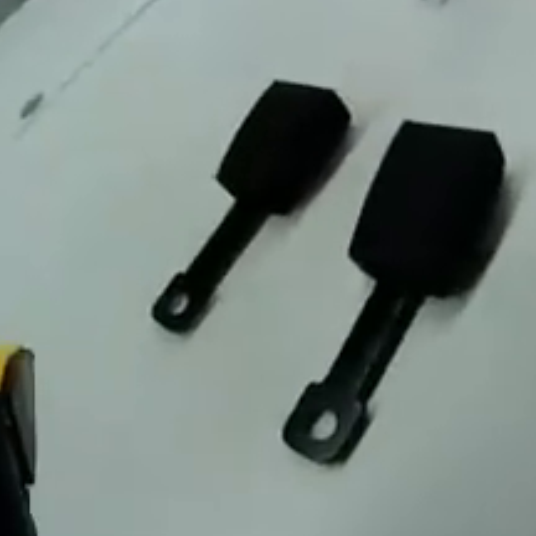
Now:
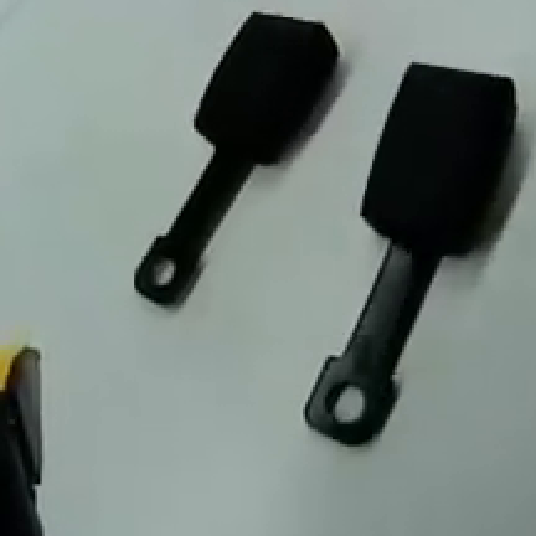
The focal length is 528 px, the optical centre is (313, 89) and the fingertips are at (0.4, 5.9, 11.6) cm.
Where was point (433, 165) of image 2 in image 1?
[414, 210]
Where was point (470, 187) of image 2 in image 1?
[453, 230]
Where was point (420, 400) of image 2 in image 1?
[393, 426]
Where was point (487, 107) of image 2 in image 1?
[472, 159]
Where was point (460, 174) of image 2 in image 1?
[443, 219]
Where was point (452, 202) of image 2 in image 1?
[435, 243]
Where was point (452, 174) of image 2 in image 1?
[431, 219]
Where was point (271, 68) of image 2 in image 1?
[286, 129]
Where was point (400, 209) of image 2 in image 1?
[386, 250]
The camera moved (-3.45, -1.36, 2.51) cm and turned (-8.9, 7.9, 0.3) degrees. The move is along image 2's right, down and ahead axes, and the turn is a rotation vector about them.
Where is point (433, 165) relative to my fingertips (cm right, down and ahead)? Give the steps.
Same point in image 1: (414, 210)
Lens distortion: small
Corrected for the turn = (414, 210) rotated by (8.9, -7.9, -0.3) degrees = (339, 124)
Shift in x = 339 - 433 = -94 px
Pixels from centre = 339 - 313 = 26 px
Depth = (focal length × move right - pixels from centre × move ahead) / shift = (528 × (-3.45) - 26 × 2.51) / (-94) = (-1821.6 - 65.26) / (-94) = -1886.86 / (-94) = 20.1 cm
Right of the camera = (x - centre x) × depth / focal length = (433 - 313) × 20.1 / 528 = 4.6 cm
Down from the camera = (y - centre y) × depth / focal length = (165 - 89) × 20.1 / 528 = 2.9 cm
From the fingertips = (right, down, depth) - fingertips = (4.6, 2.9, 20.1) - (0.4, 5.9, 11.6) = (4.2, -3.0, 8.5) cm
Between the fingers? no
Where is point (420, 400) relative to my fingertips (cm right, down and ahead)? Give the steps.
Same point in image 1: (393, 426)
Lens distortion: large, but it has little effect on this depth
Corrected for the turn = (393, 426) rotated by (8.9, -7.9, -0.3) degrees = (317, 317)
Shift in x = 317 - 420 = -103 px
Pixels from centre = 317 - 313 = 4 px
Depth = (focal length × move right - pixels from centre × move ahead) / shift = (528 × (-3.45) - 4 × 2.51) / (-103) = (-1821.6 - 10.04) / (-103) = -1831.64 / (-103) = 17.8 cm
Right of the camera ≈ 4.2 cm
Down from the camera ≈ 12.2 cm
From the fingertips = (right, down, depth) - fingertips = (4.2, 12.2, 17.8) - (0.4, 5.9, 11.6) = (3.8, 6.3, 6.2) cm
Between the fingers? no
